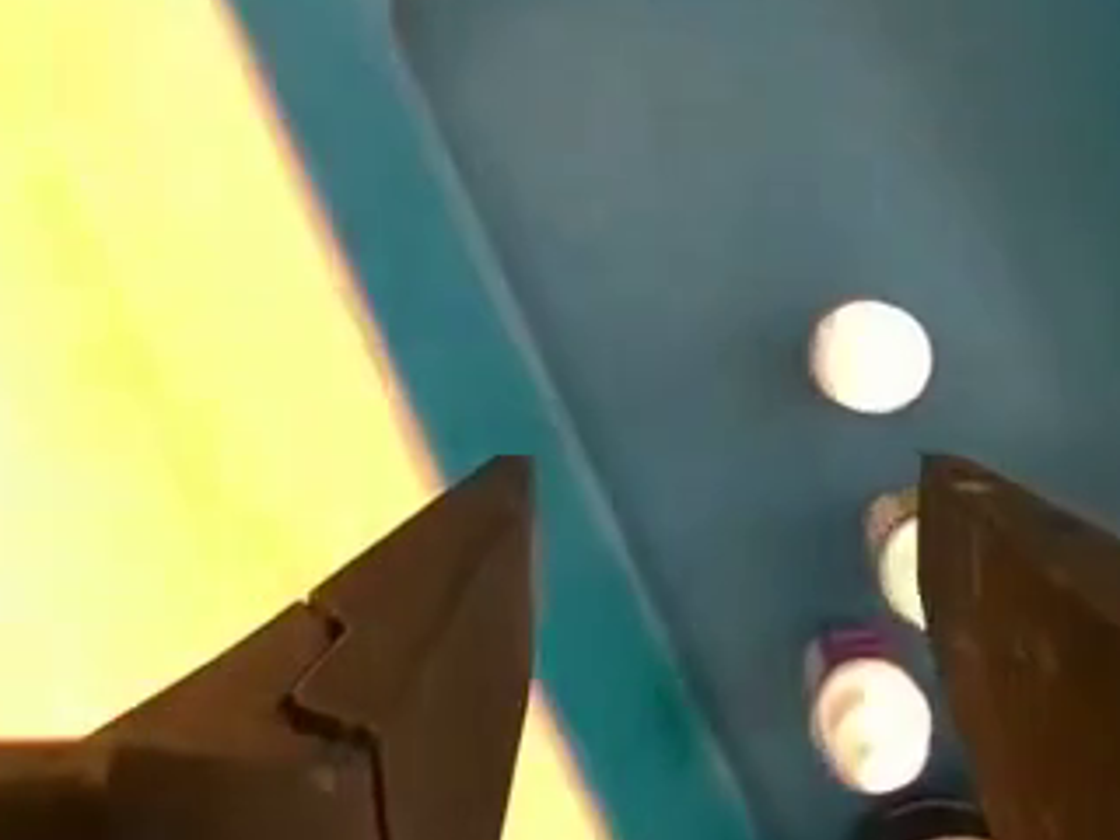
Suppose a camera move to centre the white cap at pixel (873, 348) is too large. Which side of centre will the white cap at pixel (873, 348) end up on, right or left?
left
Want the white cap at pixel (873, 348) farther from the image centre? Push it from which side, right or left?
left
